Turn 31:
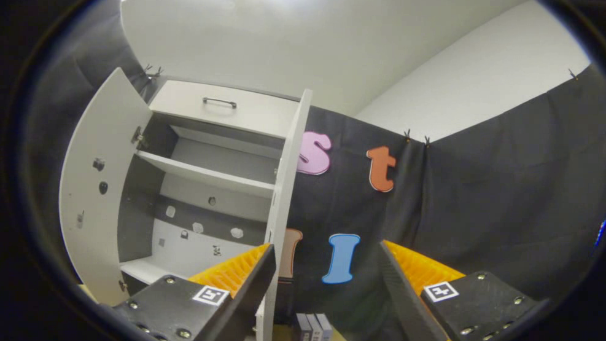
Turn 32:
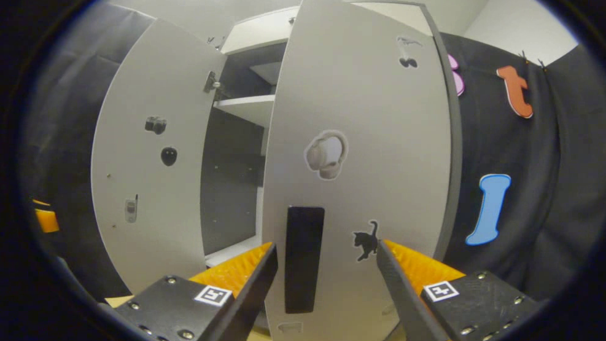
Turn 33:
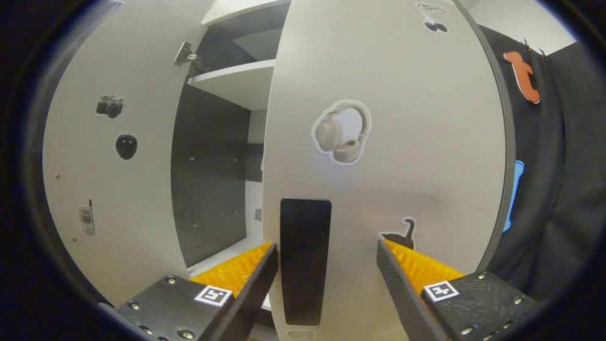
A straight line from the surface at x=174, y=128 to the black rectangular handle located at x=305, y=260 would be 1.1 feet long.
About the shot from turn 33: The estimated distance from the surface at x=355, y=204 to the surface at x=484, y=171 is 0.4 feet.
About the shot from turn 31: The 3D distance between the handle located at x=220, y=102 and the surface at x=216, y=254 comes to 2.1 feet.
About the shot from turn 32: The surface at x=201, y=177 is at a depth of 1.4 feet.
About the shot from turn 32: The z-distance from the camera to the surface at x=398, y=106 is 0.7 feet.
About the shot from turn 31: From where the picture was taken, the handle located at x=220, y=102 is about 1.8 feet away.
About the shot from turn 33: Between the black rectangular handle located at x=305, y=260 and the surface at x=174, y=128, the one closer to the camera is the black rectangular handle located at x=305, y=260.
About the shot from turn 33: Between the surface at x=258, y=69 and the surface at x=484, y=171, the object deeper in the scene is the surface at x=258, y=69.
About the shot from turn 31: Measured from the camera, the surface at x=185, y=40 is 5.0 feet away.
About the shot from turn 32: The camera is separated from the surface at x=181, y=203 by 1.2 feet.
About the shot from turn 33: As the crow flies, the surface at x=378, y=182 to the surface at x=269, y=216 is 0.3 feet.
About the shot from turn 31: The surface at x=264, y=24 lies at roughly 4.6 feet from the camera.
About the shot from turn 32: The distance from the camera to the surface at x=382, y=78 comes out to 0.6 feet.
